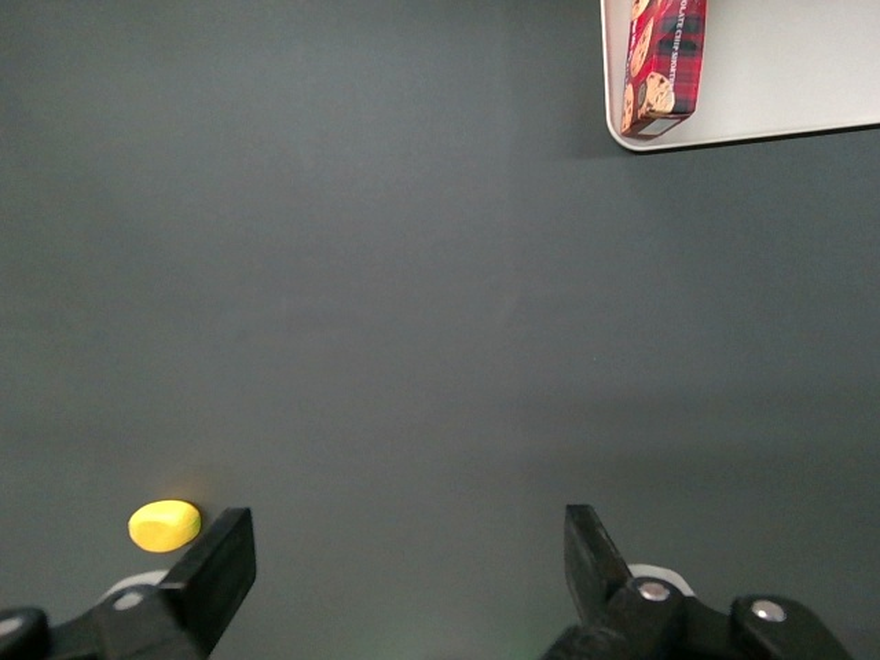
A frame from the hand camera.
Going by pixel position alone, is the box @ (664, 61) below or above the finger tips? Above.
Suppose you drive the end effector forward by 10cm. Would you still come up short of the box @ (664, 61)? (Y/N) Y.
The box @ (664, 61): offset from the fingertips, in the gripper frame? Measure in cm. 19.4cm right; 23.0cm up; 31.0cm forward.
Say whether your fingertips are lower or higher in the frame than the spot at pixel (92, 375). Lower.
